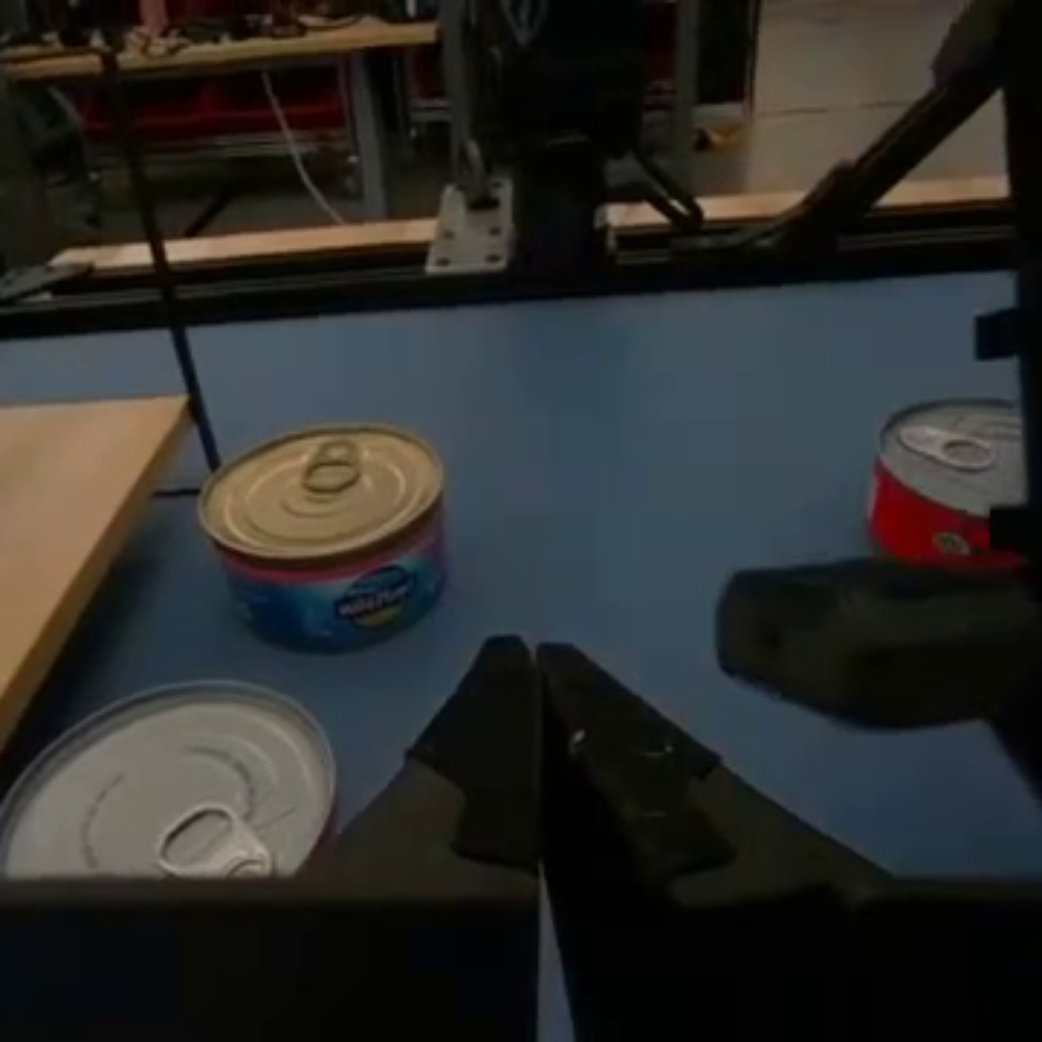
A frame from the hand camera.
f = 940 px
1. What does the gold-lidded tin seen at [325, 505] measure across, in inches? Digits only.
3.0
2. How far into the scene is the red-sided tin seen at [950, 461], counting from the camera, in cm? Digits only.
32.4
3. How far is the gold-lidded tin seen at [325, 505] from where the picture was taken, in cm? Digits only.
32.3
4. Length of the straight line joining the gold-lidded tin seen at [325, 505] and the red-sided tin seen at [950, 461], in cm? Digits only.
21.7
